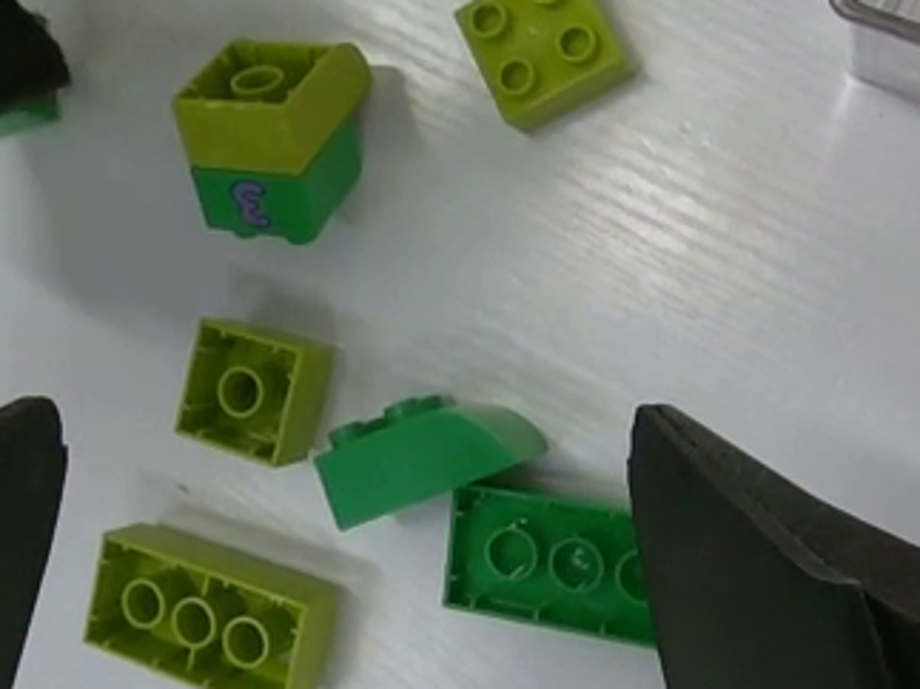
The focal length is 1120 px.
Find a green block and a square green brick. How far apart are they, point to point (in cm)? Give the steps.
Green block: pixel (192, 607), depth ≈ 29.8 cm
Square green brick: pixel (254, 394), depth ≈ 29.9 cm
Difference in the image plane ≈ 5.9 cm
Depth difference = 29.9 − 29.8 = 0.1 cm
Distance = √(difference in the image plane² + depth difference²) = √(5.9² + 0.1²) = 5.9 cm
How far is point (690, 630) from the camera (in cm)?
12.0
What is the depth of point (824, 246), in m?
0.26
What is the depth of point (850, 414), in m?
0.26
